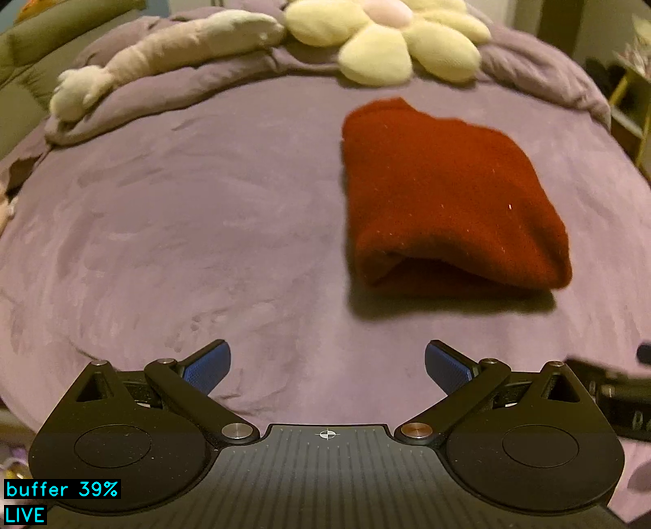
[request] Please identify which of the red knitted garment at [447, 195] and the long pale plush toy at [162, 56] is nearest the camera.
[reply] the red knitted garment
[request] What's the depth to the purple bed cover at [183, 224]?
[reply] 363 mm
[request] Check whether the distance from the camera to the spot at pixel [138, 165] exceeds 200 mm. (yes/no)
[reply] yes
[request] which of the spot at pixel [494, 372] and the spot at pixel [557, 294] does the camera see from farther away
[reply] the spot at pixel [557, 294]
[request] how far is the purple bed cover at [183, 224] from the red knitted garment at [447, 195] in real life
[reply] 314 mm
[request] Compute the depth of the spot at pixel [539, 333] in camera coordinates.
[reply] 247 mm
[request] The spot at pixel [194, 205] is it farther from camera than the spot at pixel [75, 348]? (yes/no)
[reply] yes
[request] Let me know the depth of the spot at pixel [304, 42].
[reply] 555 mm
